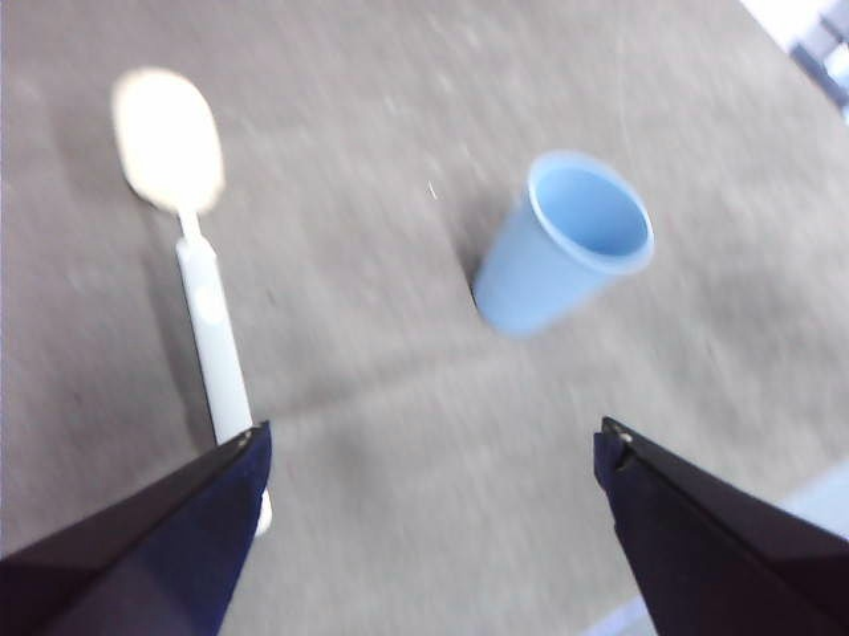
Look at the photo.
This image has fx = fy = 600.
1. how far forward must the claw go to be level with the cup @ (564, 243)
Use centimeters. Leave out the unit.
20.3
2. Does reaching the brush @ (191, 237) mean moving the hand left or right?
left
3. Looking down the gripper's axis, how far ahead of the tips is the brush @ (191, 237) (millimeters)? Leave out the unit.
231
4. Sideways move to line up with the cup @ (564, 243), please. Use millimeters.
right 70
